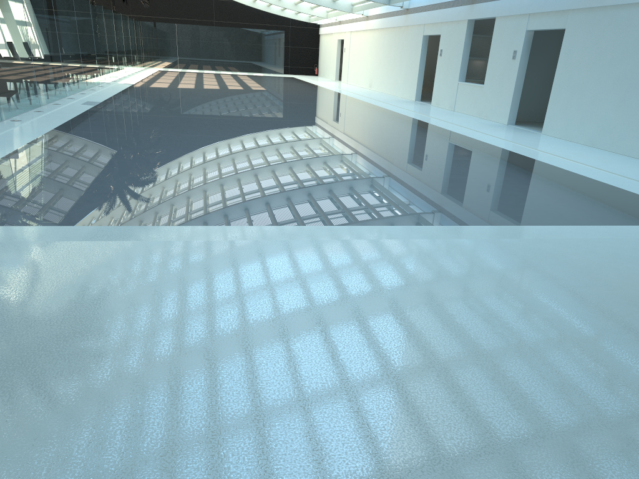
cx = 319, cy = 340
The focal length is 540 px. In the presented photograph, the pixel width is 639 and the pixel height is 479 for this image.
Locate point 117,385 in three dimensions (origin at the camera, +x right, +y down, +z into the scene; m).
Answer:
(-0.97, 0.22, 2.60)

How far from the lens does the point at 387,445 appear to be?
2.31 meters

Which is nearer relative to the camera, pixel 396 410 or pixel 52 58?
pixel 396 410

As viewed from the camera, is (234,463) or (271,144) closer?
(234,463)

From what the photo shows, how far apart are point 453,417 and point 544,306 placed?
165cm

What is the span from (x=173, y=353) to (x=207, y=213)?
2.98m

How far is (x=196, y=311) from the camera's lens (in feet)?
11.1

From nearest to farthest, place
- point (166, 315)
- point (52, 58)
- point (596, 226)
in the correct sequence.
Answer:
point (166, 315) < point (596, 226) < point (52, 58)

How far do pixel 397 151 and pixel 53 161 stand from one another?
5.68 m

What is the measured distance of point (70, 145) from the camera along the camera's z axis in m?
8.66

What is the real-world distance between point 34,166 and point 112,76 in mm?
18959

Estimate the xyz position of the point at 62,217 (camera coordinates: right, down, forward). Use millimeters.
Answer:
(-2423, -1158, 5133)

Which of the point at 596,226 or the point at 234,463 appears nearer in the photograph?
the point at 234,463

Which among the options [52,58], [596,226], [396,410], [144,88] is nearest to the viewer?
[396,410]

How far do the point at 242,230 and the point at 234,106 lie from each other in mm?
12243

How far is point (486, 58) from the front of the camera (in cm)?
1841

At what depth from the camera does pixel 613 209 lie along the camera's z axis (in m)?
6.67

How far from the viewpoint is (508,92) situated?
581 inches

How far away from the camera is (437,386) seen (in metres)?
2.75

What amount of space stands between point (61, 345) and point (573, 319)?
3.14 metres

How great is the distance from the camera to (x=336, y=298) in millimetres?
3678

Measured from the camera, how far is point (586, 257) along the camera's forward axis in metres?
4.77

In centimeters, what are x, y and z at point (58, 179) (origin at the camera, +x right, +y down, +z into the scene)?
(-313, -194, 652)
